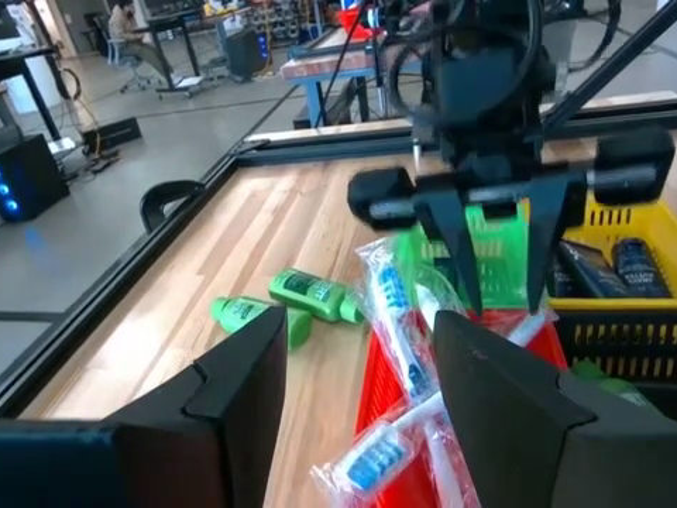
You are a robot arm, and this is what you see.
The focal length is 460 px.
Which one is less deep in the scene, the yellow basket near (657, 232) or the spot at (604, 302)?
The spot at (604, 302)

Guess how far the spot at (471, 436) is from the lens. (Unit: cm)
8.8 centimeters

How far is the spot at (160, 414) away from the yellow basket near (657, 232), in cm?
43.4 centimeters

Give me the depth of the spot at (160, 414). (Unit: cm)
5.9 centimeters

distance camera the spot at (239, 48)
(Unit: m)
5.083 meters

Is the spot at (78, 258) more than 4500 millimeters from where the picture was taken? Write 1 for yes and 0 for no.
0

